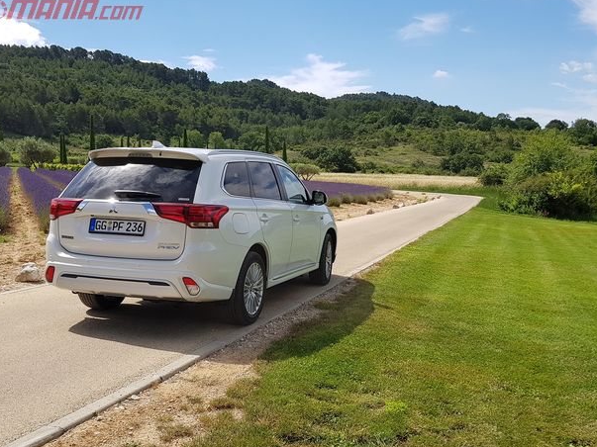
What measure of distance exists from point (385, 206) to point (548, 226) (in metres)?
10.5

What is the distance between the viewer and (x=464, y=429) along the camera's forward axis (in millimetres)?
3860

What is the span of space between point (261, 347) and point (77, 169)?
45510 mm

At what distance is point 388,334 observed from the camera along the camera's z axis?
6.21 metres

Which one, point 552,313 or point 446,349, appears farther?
point 552,313

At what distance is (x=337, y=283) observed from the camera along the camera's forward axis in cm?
944

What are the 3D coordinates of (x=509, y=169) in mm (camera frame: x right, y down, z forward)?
(21943, -5617, 60247)

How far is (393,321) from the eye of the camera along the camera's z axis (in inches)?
268

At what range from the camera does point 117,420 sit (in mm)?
3892

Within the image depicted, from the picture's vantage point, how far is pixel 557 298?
912 centimetres

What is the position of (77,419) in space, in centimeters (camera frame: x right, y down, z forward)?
(-148, 132, 384)

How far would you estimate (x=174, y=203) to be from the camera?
5.70m

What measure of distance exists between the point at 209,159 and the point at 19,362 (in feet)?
8.71

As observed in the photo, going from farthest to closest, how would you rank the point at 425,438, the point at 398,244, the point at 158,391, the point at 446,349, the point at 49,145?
the point at 49,145, the point at 398,244, the point at 446,349, the point at 158,391, the point at 425,438

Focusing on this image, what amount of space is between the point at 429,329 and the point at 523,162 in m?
52.5

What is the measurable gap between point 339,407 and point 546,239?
19797mm

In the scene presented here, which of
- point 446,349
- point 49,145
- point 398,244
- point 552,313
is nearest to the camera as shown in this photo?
point 446,349

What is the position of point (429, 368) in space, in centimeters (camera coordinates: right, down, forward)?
(115, 128, 508)

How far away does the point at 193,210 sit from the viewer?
18.5 ft

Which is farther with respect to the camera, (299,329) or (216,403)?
(299,329)

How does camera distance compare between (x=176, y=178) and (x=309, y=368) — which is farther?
(x=176, y=178)

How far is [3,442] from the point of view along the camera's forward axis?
11.5 feet

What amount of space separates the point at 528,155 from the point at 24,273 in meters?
53.4
